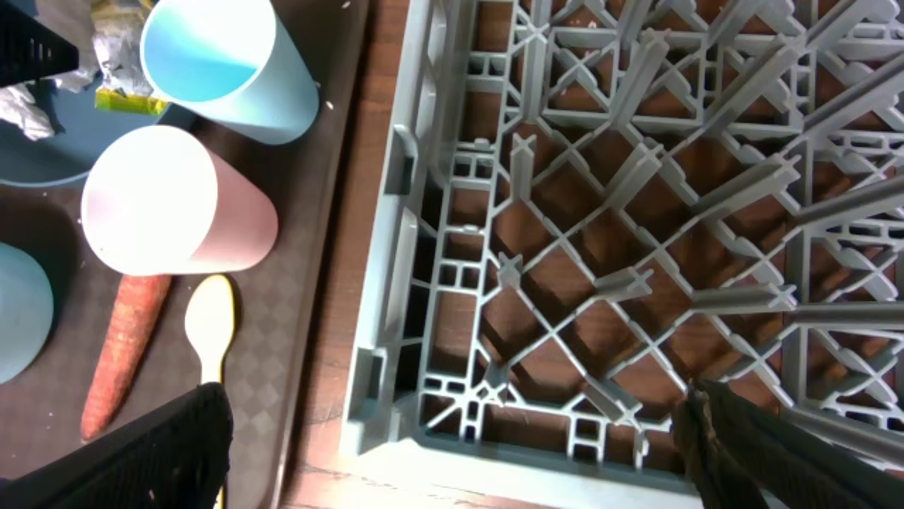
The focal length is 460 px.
(1) Is the pale yellow spoon seen at (212, 304) found on the right side of the jaws from the camera's view? Reply YES or NO.
Solution: NO
(2) What's the approach-axis offset to the grey lattice plastic rack seen at (726, 68) from the fingertips (centimeters)? A rough figure will do. Leave out the unit.
Solution: 23
(3) Where does the grey lattice plastic rack seen at (726, 68) sit laterally compared with the fingertips (centimeters)? A rough figure will do. Leave out the unit. Use signs: + is right.
Solution: 17
(4) Along the gripper's axis, how far is the pale yellow spoon seen at (212, 304) ahead of the jaws (centimeters)? A rough figure will do. Leave out the unit.
Solution: 18
